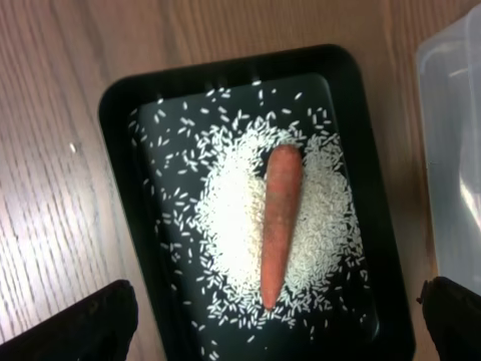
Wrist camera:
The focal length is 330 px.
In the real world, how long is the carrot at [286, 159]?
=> 0.123 m.
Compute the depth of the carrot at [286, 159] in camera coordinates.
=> 0.248 m.
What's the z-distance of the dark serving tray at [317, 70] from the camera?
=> 0.274 m.
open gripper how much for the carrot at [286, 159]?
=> 0.024 m.
